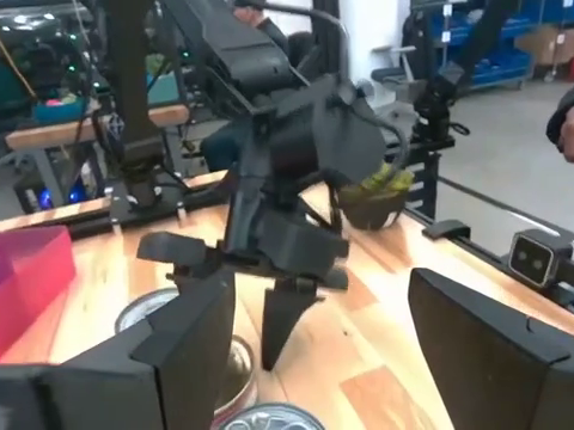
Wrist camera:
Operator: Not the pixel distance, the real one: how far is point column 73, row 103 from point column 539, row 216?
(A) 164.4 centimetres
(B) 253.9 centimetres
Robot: (B) 253.9 centimetres
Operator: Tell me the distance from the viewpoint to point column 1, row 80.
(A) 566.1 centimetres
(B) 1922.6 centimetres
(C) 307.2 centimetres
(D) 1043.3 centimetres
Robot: (C) 307.2 centimetres
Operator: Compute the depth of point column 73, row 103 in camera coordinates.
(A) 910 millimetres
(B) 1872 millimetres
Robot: (B) 1872 millimetres
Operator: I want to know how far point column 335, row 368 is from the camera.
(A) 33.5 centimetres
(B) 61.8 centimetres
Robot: (A) 33.5 centimetres
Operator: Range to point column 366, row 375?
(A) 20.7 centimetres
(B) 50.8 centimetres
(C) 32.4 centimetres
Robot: (C) 32.4 centimetres
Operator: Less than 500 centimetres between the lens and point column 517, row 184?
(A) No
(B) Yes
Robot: (B) Yes
